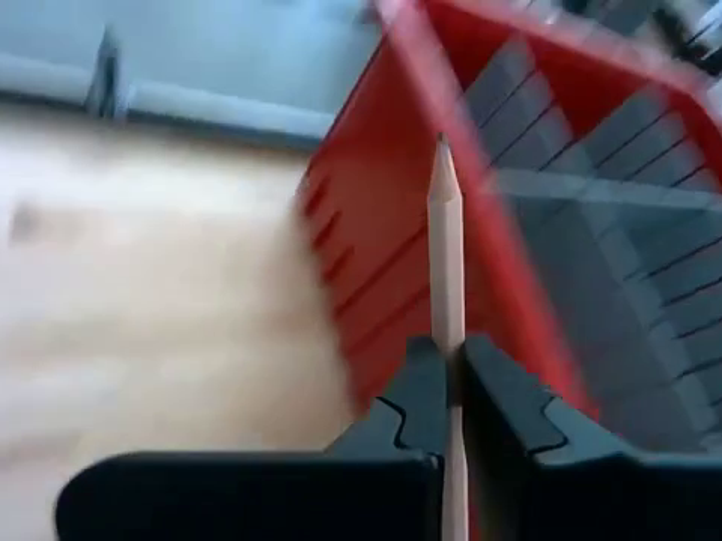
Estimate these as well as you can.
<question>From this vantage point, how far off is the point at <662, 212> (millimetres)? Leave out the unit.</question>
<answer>386</answer>
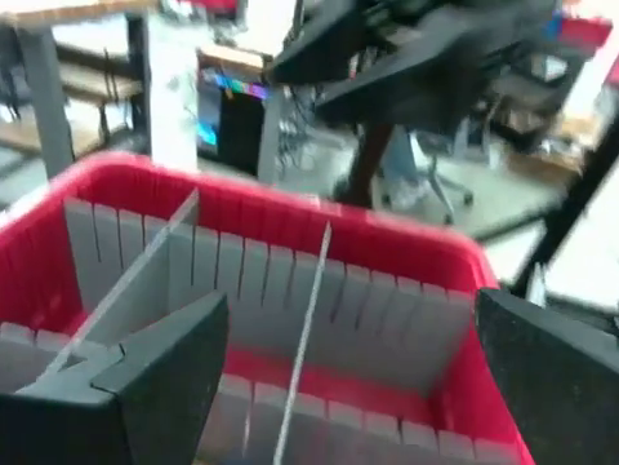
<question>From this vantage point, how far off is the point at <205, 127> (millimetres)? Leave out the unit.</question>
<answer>2515</answer>
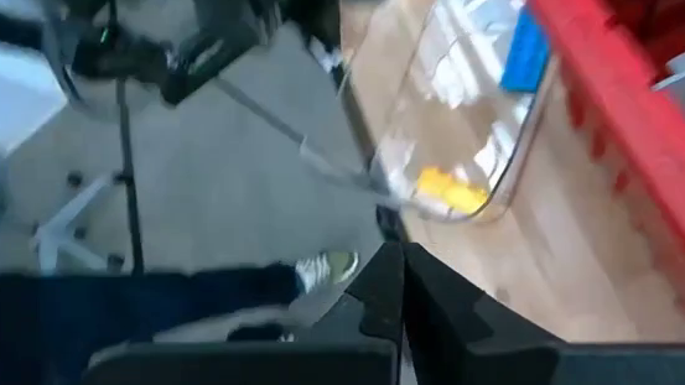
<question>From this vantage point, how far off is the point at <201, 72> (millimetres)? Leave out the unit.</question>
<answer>574</answer>
